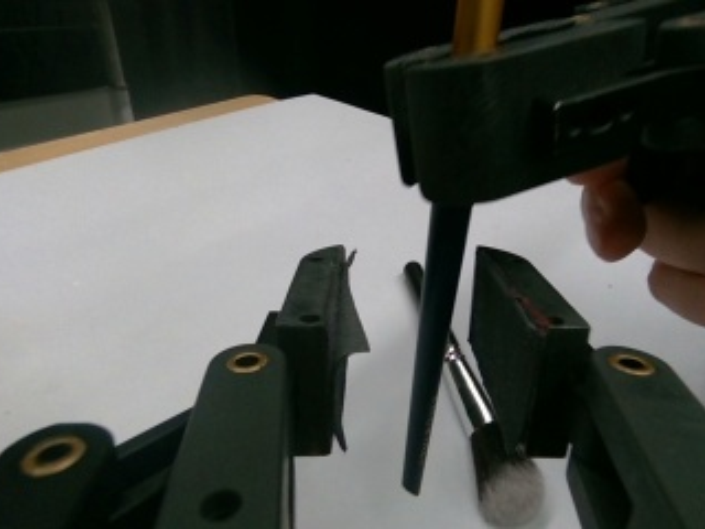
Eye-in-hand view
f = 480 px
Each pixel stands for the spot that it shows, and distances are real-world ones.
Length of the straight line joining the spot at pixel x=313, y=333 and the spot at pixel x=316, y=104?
The distance separating the spot at pixel x=313, y=333 and the spot at pixel x=316, y=104 is roughly 0.533 m.
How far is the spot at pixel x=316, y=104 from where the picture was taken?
The estimated depth of the spot at pixel x=316, y=104 from the camera is 0.568 m.
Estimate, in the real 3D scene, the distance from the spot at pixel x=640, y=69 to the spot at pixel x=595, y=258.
The straight-line distance between the spot at pixel x=640, y=69 and the spot at pixel x=595, y=258 is 0.270 m.
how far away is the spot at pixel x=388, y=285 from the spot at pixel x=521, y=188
The vector from the spot at pixel x=521, y=188 to the spot at pixel x=388, y=285 has a length of 0.208 m.
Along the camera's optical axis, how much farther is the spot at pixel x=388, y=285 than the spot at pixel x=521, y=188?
The spot at pixel x=388, y=285 sits deeper in the scene than the spot at pixel x=521, y=188, by 0.206 m.
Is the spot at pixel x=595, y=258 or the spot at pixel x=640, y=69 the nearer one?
Of the spot at pixel x=595, y=258 and the spot at pixel x=640, y=69, the camera is closer to the spot at pixel x=640, y=69.
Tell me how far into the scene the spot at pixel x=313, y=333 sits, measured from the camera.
The spot at pixel x=313, y=333 appears at a camera distance of 0.075 m.
